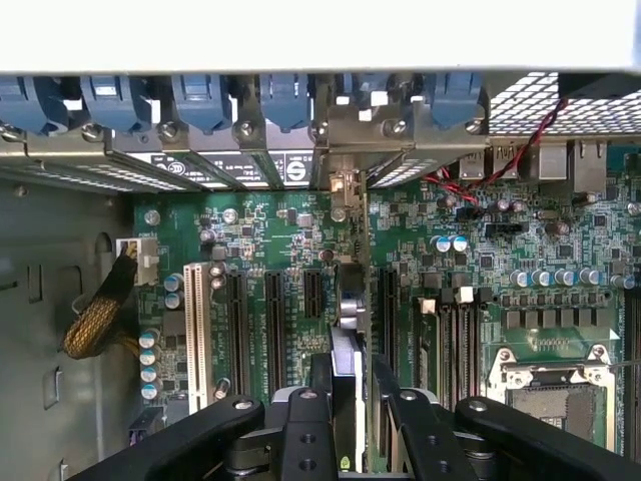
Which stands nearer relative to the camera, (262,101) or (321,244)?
(262,101)

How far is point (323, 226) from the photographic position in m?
0.215

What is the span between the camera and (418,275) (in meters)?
0.218

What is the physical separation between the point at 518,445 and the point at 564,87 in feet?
0.269

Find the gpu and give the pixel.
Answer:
[347,331]

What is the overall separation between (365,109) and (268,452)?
0.296ft

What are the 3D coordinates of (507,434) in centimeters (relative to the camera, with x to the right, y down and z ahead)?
(4.3, 4.4, 9.0)

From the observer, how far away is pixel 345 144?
0.354 ft

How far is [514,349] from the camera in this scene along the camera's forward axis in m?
0.222

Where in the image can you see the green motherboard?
[260, 235]

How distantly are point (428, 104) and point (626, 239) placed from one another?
19.5cm

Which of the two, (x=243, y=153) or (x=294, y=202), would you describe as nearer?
(x=243, y=153)

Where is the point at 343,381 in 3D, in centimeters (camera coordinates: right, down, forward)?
(0.8, 4.5, 12.9)

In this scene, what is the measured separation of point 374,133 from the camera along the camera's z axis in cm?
10.7

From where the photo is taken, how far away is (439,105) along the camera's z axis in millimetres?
95

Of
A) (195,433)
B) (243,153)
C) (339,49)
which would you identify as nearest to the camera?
(339,49)

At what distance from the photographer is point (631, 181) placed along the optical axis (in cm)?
22.3

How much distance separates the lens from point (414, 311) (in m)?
0.218

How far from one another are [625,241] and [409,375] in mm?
146
